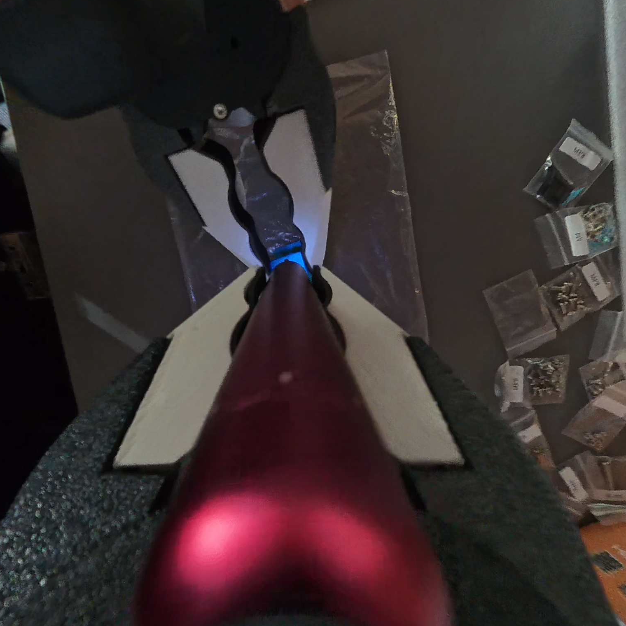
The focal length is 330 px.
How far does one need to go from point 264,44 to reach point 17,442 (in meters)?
0.420

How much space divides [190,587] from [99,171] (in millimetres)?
267

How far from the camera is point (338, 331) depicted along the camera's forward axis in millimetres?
97

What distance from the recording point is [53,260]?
23.2 cm

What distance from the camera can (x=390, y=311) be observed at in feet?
0.854

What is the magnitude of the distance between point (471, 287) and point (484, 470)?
223 millimetres

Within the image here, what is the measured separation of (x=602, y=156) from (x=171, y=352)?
1.066 feet

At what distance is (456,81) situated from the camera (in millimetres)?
240

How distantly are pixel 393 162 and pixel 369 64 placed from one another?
0.226 ft

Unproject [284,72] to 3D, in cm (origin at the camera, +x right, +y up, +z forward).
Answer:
(-1.2, 9.9, 13.3)

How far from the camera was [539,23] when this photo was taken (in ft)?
0.784

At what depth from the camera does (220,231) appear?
0.184 meters

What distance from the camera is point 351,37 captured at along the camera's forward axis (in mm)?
229

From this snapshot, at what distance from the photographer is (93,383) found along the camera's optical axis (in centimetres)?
24.8

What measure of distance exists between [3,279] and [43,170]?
0.513 feet

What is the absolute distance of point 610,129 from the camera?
255 mm

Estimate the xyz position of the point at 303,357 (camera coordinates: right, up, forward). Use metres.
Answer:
(-0.002, -0.009, 0.072)

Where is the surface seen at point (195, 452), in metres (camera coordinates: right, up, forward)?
(-0.020, -0.024, 0.056)
